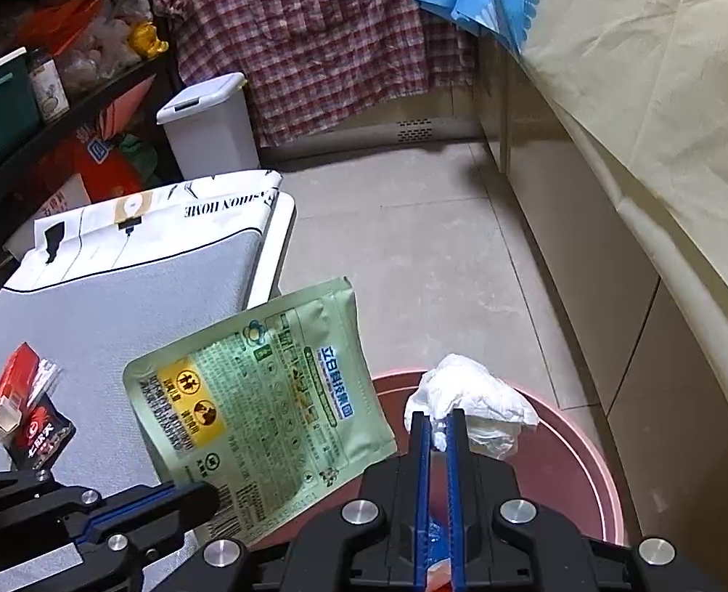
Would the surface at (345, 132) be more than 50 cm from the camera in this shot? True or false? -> true
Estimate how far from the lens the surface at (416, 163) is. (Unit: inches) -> Maybe 46.9 in.
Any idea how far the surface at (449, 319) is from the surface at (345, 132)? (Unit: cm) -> Around 73.4 cm.
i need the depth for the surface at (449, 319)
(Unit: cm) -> Close to 75.3 cm.
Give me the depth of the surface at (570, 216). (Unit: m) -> Its depth is about 0.513 m.
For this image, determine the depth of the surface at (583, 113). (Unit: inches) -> About 10.7 in.
